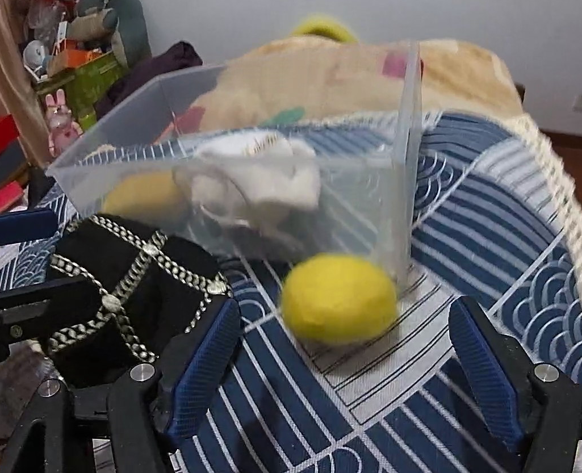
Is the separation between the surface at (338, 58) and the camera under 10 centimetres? no
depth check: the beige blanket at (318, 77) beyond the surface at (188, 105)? no
